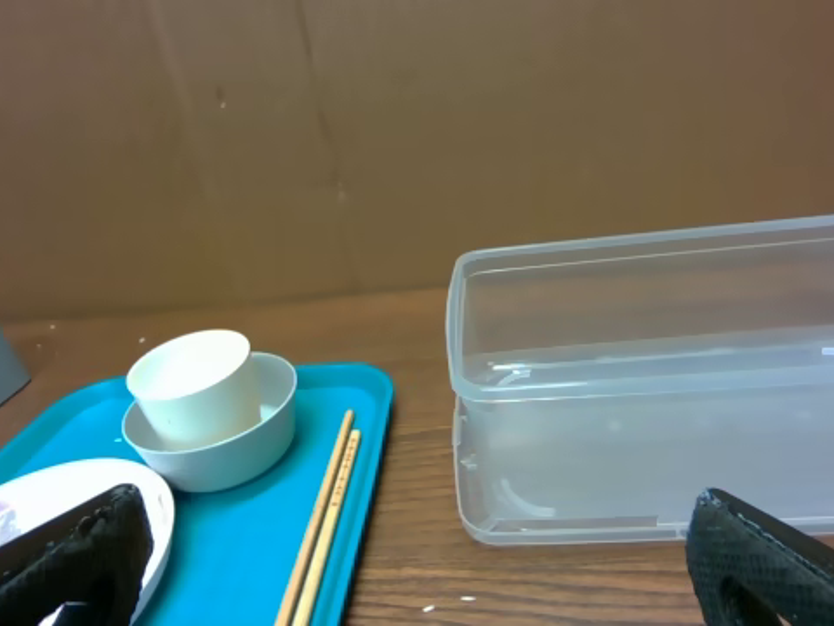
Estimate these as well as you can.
If a grasp were aimed at the exact centre of this view, on which side of the gripper would the cup be, left or right?
A. left
B. right
Answer: A. left
Scanning sideways across the image, starting from which edge, left or right, would the cup turn up later?
A. right
B. left
Answer: A. right
